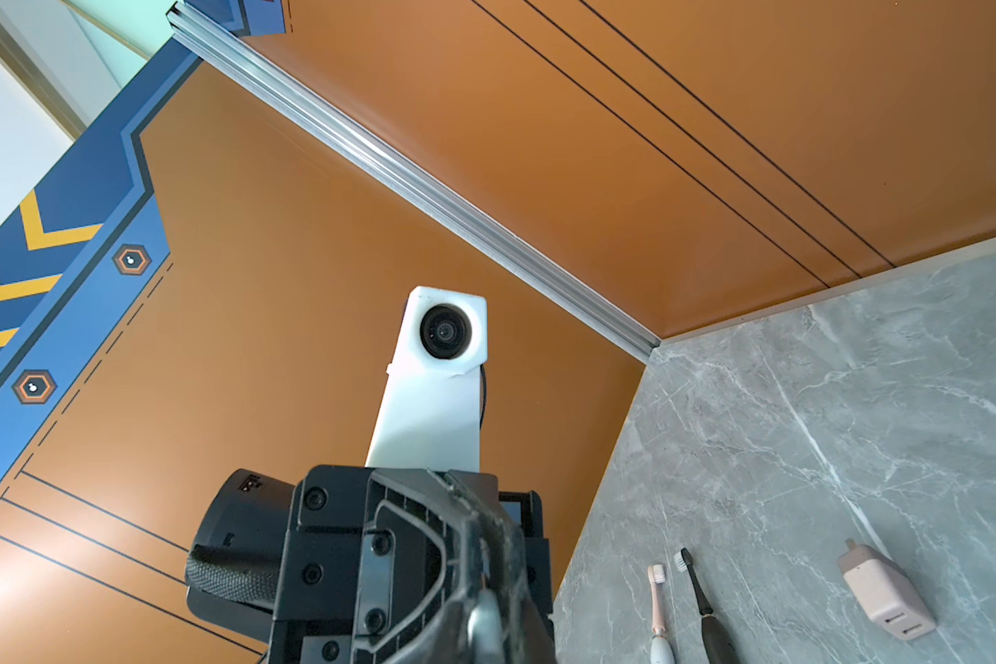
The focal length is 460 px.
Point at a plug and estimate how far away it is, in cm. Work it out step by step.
Pixel: (889, 599)
Edge pixels: (860, 604), (904, 575)
Apparent span = √((904 − 860)² + (604 − 575)²) = 53 px
True span ≈ 3.6 cm
Depth = focal length × true span / apparent span = 460 × 3.6 / 53 = 31.2 cm
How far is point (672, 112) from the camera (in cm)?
47.7
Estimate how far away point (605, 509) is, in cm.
73.3
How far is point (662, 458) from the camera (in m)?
0.67
